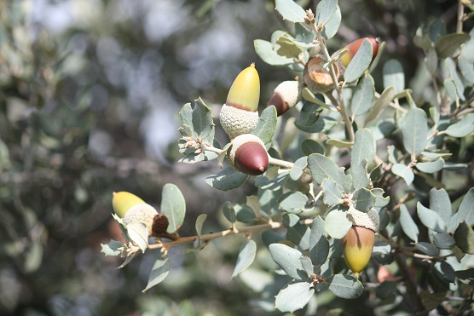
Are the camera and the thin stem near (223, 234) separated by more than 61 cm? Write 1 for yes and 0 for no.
0
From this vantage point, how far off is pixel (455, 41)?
38.7 cm
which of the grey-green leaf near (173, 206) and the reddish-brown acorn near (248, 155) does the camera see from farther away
The grey-green leaf
